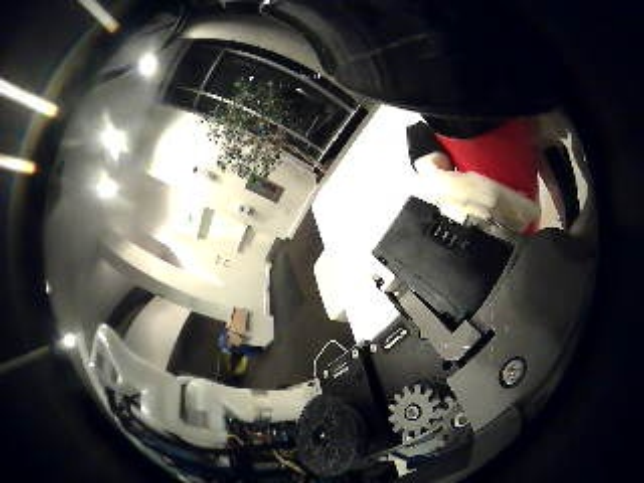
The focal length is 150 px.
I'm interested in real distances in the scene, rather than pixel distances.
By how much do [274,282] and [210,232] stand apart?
1.945 metres

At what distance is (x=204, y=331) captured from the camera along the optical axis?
2886 mm

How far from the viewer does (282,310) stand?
2432 mm

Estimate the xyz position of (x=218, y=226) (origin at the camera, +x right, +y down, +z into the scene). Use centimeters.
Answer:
(-233.8, -29.4, 309.0)

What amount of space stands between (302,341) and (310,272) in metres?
0.927

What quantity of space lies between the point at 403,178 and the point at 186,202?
12.702 ft

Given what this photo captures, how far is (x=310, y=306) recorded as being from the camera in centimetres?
180.6

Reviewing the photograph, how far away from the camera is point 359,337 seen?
0.357 meters

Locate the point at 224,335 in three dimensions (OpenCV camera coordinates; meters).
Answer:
(-1.926, 1.935, 2.411)

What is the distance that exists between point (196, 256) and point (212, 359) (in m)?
2.555

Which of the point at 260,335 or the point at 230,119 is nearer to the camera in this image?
the point at 230,119

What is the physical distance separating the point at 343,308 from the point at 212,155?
329.3 cm

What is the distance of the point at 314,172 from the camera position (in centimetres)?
312.7

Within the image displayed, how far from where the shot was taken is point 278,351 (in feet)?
6.662

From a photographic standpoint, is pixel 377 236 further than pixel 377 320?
Yes

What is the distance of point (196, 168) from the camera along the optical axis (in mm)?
2173

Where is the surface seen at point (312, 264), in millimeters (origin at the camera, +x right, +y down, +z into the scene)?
(-104, 373, 2200)

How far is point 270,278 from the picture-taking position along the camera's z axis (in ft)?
12.053

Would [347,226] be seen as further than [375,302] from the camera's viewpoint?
Yes

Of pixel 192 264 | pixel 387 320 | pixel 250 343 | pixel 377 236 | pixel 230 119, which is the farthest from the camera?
pixel 192 264

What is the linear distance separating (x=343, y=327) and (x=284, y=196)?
105.12 inches

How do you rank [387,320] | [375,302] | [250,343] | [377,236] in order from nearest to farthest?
1. [387,320]
2. [375,302]
3. [377,236]
4. [250,343]

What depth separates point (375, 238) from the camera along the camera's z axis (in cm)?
45.9
